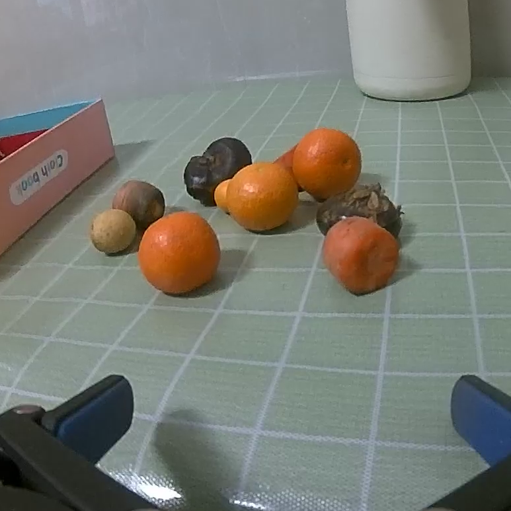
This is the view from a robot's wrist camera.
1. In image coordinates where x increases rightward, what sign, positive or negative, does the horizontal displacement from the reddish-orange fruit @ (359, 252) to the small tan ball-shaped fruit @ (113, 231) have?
negative
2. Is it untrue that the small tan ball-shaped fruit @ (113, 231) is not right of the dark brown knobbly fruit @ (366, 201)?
no
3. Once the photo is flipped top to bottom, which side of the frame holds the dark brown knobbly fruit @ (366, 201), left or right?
right
